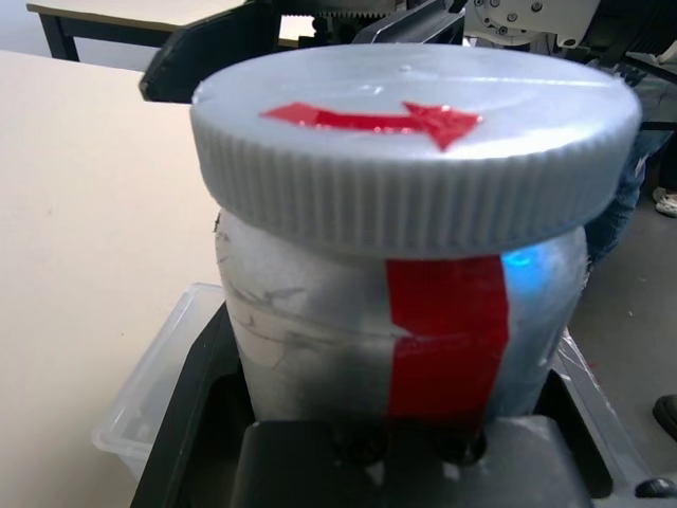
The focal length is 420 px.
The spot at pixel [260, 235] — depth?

6.2 cm

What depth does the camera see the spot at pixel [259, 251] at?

6.3 cm

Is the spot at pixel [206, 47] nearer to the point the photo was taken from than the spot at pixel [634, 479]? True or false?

false

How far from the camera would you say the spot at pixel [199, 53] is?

16.4 cm

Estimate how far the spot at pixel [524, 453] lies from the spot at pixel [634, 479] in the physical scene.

2.2 cm

